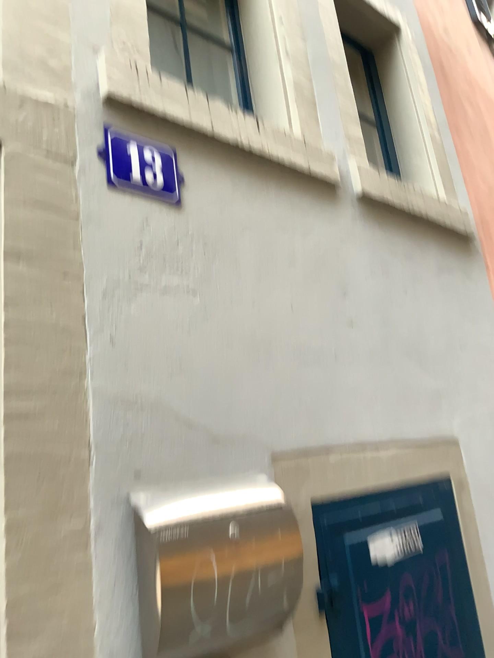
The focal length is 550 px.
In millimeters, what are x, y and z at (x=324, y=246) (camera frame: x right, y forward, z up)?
(247, 1789, 261)

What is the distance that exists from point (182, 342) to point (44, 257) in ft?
1.19

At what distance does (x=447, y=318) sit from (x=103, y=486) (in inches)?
64.1

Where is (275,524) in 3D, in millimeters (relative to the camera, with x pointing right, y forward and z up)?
(60, 1207, -431)

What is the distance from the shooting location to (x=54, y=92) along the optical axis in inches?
49.3

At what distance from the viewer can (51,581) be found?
97 cm

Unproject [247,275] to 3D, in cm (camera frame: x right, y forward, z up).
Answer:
(0, 151, 14)

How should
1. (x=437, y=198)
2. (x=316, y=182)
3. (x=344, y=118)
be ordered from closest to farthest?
(x=316, y=182) < (x=344, y=118) < (x=437, y=198)

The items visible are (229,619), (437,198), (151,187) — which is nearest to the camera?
(229,619)

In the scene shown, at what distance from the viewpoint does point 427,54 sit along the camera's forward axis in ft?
9.64

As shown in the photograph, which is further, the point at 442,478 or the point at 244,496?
the point at 442,478

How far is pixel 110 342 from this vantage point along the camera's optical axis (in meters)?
1.17

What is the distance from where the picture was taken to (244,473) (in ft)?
4.30

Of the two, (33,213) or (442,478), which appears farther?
(442,478)

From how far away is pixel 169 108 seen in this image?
1.44 m

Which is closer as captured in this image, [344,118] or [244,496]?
[244,496]

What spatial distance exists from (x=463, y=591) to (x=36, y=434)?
1.49m

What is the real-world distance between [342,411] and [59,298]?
892 millimetres

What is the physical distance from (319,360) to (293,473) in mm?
354

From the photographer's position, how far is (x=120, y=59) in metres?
1.42

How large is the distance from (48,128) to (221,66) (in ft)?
3.39

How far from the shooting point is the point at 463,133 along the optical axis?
302cm

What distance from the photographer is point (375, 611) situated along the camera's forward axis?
148cm
